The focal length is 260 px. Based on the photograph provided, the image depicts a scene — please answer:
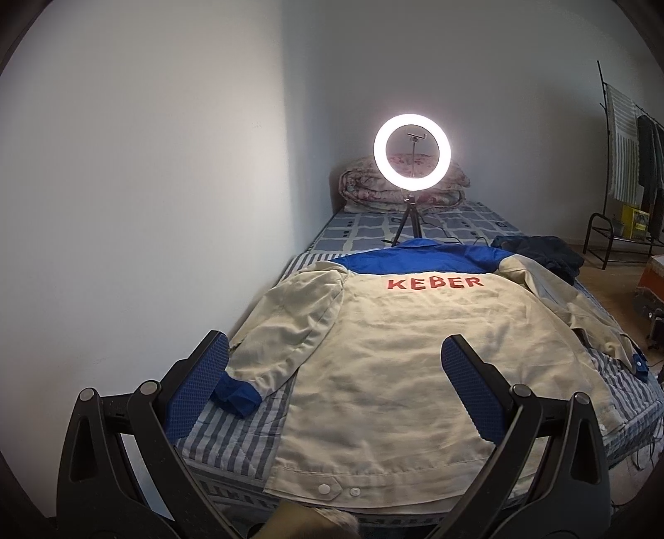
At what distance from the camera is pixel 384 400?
1.131 ft

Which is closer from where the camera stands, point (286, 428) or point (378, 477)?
point (378, 477)

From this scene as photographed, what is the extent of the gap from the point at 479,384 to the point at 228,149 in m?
0.573

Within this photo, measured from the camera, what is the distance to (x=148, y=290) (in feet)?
0.983

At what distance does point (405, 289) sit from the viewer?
2.099ft

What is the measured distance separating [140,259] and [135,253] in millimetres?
13

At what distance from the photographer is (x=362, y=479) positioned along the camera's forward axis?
0.225 metres

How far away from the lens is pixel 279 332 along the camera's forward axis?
0.486 meters

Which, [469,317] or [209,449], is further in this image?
[469,317]

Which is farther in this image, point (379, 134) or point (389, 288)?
point (379, 134)

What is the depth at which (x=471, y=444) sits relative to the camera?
0.240 meters

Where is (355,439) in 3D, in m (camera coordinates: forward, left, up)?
(0.285, -0.029, -0.238)

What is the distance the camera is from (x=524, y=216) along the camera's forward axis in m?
1.628

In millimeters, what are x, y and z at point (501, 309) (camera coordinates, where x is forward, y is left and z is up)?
(494, -390, -107)

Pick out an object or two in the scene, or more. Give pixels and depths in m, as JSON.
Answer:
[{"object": "blue cuff", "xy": [234, 396], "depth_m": 0.343}, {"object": "striped bed", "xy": [245, 431], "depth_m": 0.300}, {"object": "large cream jacket", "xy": [399, 372], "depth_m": 0.392}]

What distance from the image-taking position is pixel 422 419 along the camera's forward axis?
0.303 meters

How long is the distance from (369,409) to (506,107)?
2081mm

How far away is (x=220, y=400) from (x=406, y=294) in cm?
47.4
